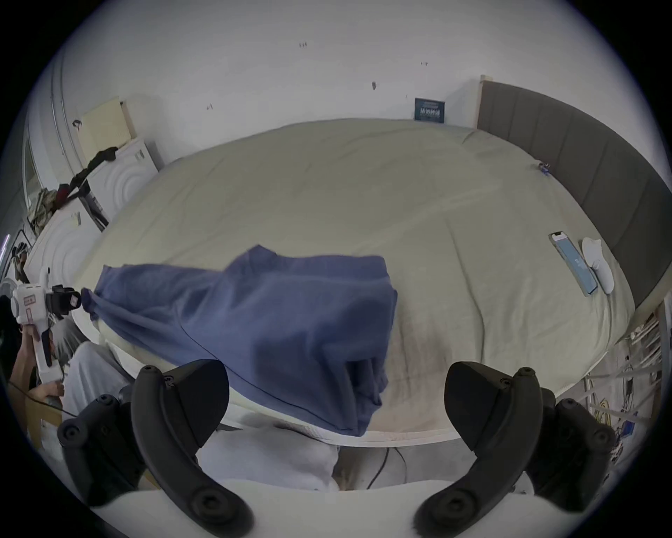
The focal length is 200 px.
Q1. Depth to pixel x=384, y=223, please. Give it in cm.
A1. 27.3 cm

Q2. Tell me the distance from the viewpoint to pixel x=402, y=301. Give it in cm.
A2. 20.1 cm

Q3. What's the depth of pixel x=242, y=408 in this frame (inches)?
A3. 6.2 in

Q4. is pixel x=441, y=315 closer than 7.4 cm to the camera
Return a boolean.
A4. false

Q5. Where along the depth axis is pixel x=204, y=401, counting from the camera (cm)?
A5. 6.7 cm

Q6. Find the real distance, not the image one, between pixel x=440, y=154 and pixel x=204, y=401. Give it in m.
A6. 0.604 m

